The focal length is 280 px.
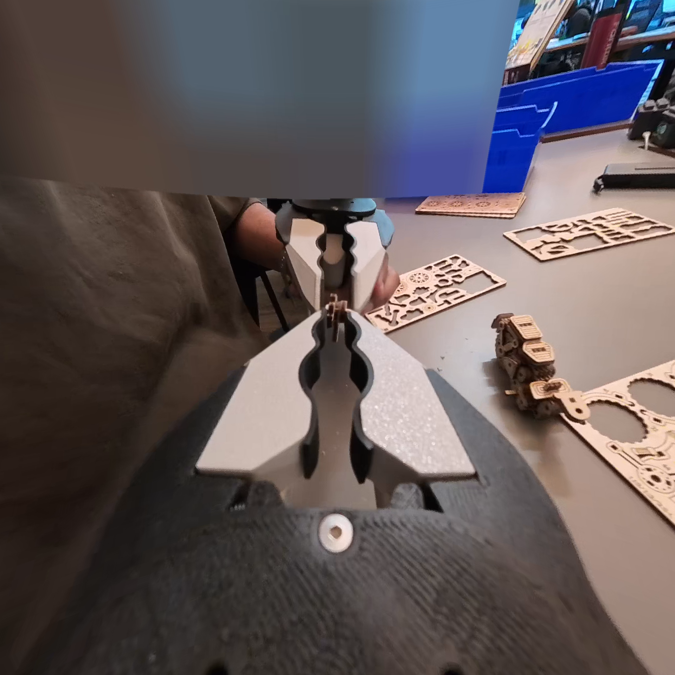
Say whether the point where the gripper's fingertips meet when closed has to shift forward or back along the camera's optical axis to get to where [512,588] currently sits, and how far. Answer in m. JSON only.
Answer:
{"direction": "back", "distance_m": 0.109}

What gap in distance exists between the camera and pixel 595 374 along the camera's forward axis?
0.228 m

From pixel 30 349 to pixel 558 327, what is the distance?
382 millimetres

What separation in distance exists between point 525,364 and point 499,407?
0.129ft

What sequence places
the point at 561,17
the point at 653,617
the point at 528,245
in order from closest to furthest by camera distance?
the point at 653,617 < the point at 528,245 < the point at 561,17

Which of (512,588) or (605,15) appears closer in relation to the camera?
(512,588)

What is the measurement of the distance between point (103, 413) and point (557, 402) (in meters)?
0.276

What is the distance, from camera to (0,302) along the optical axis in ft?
0.416

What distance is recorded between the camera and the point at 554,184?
0.520 metres

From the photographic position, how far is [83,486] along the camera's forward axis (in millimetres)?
149

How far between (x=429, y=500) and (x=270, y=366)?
0.059 metres

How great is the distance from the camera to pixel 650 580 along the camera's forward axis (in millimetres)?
140

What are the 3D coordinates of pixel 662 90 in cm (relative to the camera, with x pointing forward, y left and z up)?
(218.4, -250.9, 190.4)

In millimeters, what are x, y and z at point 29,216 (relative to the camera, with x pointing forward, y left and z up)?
(141, 153, 60)

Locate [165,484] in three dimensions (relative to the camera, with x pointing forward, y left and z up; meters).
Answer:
(0.061, 0.037, -0.032)

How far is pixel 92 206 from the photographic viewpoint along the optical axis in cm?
17.6

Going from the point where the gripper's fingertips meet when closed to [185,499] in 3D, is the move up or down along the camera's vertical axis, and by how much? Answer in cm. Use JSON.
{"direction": "down", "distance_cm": 4.8}

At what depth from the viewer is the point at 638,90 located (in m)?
0.670

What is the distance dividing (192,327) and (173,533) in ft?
0.802

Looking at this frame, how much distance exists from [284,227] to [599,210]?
1.599ft

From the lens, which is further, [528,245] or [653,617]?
[528,245]

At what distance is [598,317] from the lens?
27.0 cm

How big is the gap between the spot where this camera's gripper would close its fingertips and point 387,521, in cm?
11.2

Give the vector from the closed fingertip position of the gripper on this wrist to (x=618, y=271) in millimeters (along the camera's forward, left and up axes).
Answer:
(160, -310, 58)

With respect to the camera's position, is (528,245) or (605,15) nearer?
(528,245)

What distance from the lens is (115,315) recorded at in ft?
0.580

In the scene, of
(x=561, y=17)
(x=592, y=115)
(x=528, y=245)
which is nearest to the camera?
(x=528, y=245)
